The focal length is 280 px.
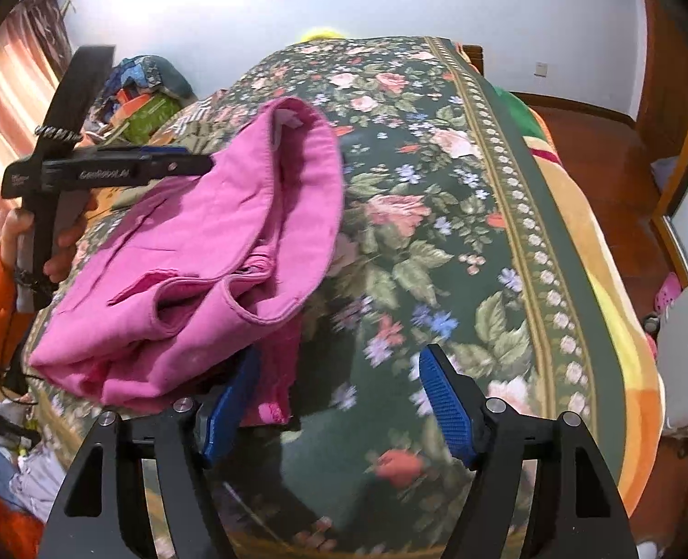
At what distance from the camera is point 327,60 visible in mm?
515

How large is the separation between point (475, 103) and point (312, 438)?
39.9 centimetres

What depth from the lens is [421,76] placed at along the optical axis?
32.9 cm

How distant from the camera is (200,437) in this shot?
0.197ft

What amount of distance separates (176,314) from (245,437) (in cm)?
5.7

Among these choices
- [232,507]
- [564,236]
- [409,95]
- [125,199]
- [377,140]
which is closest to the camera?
[232,507]

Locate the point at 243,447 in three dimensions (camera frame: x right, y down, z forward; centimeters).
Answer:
(-4.1, 6.8, 9.4)

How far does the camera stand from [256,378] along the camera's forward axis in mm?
100

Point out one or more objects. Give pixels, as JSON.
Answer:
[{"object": "wood floor", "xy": [596, 159]}, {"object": "pants", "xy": [199, 250]}]

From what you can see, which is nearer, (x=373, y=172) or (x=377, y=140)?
(x=373, y=172)

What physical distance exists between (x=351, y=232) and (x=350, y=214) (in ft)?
0.078

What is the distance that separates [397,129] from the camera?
29.1cm

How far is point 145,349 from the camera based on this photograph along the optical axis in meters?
0.091

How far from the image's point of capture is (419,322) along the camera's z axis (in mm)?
147

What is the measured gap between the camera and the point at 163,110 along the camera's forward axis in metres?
1.257

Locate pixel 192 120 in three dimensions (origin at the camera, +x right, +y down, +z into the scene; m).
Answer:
(-0.599, -0.634, 0.870)

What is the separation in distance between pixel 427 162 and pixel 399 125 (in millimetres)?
84

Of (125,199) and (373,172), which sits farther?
(125,199)
